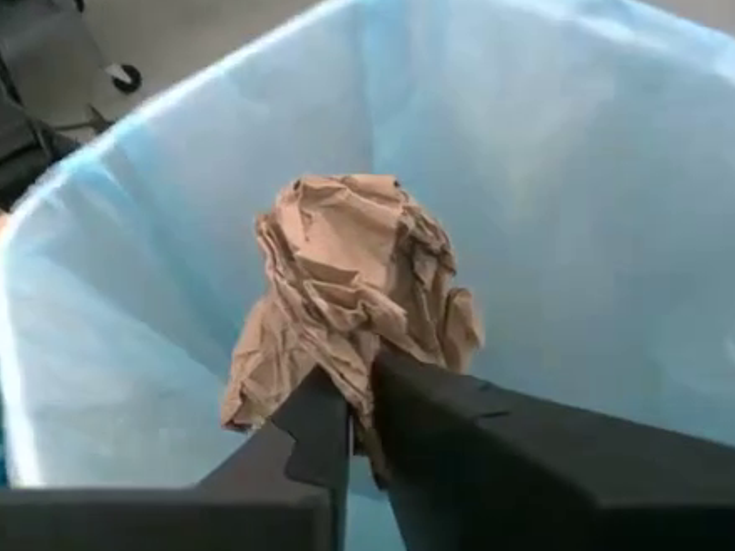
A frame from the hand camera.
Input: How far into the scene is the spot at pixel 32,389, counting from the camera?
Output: 0.120 meters.
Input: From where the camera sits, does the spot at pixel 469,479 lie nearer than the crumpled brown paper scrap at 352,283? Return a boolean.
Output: True
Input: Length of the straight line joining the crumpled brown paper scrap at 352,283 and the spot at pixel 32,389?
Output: 0.082 meters.
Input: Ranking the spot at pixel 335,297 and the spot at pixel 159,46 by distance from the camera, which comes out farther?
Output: The spot at pixel 159,46.
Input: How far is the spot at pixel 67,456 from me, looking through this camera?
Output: 0.115 meters.
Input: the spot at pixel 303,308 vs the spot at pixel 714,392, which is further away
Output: The spot at pixel 714,392.
